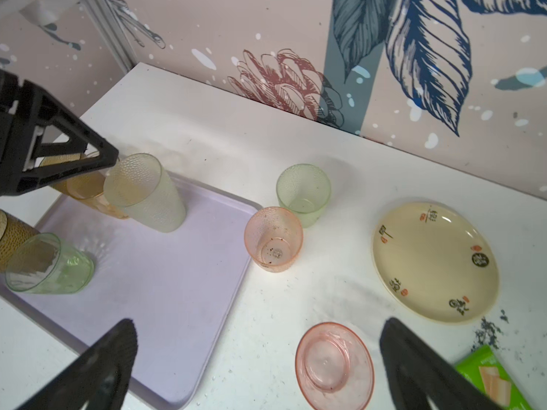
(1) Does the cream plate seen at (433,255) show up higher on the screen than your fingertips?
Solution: Yes.
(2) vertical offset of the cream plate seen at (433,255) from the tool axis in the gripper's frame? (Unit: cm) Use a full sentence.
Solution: The up/down move of the end effector in its own frame that lines it up with the cream plate seen at (433,255) is 14.6 centimetres down.
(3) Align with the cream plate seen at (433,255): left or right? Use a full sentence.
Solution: The cream plate seen at (433,255) lies to the gripper's right.
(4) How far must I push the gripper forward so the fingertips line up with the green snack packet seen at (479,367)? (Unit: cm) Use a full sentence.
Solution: The green snack packet seen at (479,367) lies ahead of the gripper tips, along the gripper axis, by 9.5 centimetres.
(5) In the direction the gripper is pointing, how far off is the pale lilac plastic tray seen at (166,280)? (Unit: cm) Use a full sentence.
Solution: To be level with the pale lilac plastic tray seen at (166,280), the gripper must still advance 21.4 centimetres.
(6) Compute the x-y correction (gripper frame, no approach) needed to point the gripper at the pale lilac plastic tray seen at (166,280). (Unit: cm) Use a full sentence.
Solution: The alignment correction needed for the pale lilac plastic tray seen at (166,280) in gripper coordinates is 13.7 centimetres left and 19.6 centimetres down.
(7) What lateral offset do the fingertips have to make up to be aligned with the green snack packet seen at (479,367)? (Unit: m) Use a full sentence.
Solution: The left-right offset of the green snack packet seen at (479,367) with respect to the end effector is 0.244 metres right.
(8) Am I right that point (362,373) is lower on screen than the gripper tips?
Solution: Yes.
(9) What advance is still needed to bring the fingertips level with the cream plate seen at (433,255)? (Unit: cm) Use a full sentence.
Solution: In the gripper's forward direction, the gap from the tips to the cream plate seen at (433,255) measures 20.4 centimetres.
